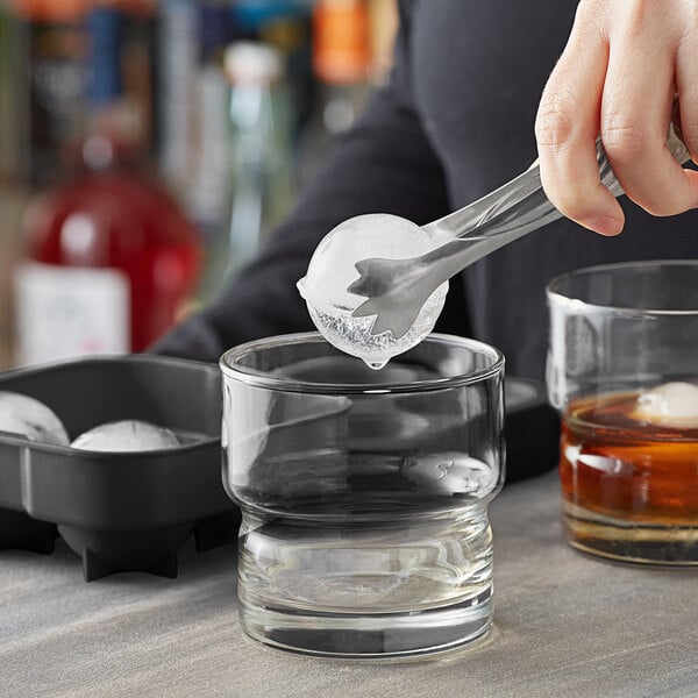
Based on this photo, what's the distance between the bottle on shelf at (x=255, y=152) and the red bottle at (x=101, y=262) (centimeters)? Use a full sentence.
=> The vector from the bottle on shelf at (x=255, y=152) to the red bottle at (x=101, y=262) has a length of 11 centimetres.
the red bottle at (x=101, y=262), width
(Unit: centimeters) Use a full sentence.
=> A grasp on the red bottle at (x=101, y=262) requires a jaw opening of about 10 centimetres.
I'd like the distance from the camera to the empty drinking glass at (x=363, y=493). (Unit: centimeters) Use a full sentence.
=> The distance between the lens and the empty drinking glass at (x=363, y=493) is 66 centimetres.
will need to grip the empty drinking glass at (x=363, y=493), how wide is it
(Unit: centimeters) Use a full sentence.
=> The estimated width of the empty drinking glass at (x=363, y=493) is 9 centimetres.
